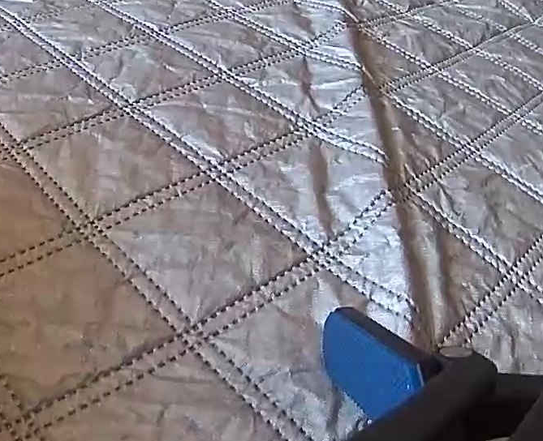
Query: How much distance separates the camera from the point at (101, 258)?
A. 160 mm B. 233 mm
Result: A
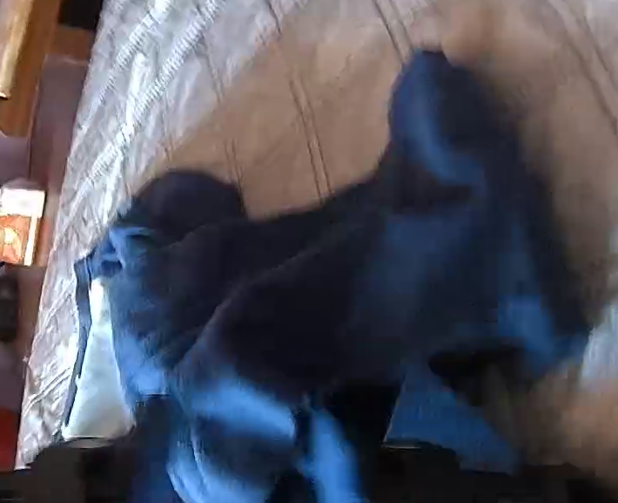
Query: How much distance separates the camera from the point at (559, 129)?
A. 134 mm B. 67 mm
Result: A
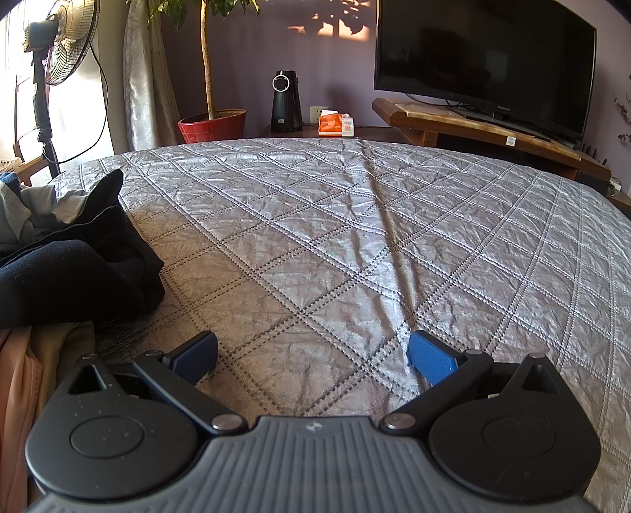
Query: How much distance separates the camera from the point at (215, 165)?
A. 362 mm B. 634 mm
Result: A
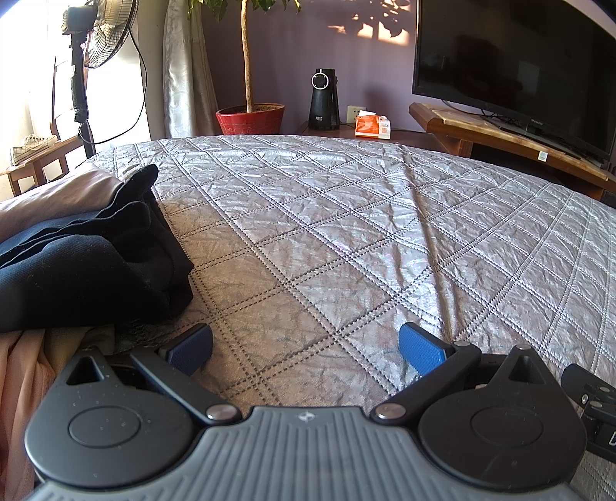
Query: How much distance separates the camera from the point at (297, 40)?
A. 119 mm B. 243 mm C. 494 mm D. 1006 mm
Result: D
